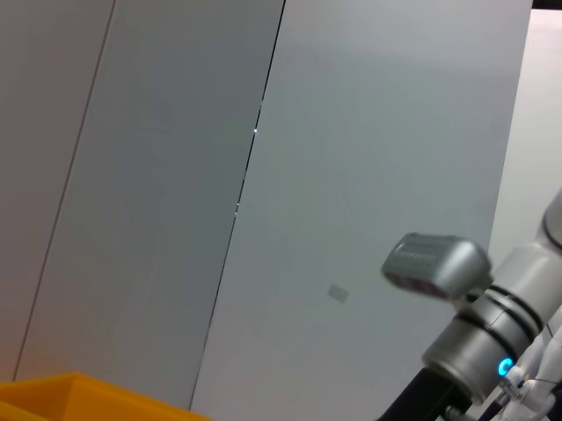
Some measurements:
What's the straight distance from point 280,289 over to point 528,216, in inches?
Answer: approximately 88.1 inches
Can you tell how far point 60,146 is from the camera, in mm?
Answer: approximately 507 millimetres
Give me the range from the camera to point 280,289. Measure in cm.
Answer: approximately 87.4 centimetres
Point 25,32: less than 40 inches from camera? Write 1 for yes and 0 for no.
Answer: 1
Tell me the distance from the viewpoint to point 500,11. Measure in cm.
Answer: approximately 85.0 centimetres
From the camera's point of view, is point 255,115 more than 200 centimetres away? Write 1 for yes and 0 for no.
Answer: 0
